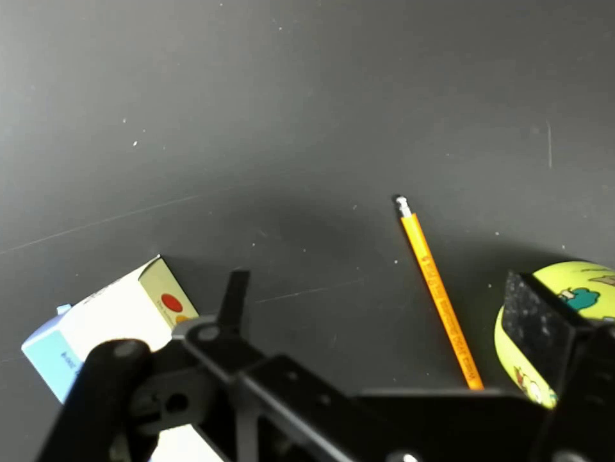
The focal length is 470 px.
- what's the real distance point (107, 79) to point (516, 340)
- Around 22.9 centimeters, point to point.
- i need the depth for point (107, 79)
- Estimated at 24.8 centimeters.
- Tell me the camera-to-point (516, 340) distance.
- It's about 15.4 centimeters away.
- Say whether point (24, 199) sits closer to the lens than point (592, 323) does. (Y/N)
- N
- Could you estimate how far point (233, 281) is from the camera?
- I'd say 14.4 centimeters.
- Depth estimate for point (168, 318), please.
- Somewhere near 23.5 centimeters.
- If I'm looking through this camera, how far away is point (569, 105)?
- 25.6 centimeters from the camera.
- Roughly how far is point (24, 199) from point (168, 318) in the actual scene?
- Looks like 11.2 centimeters.
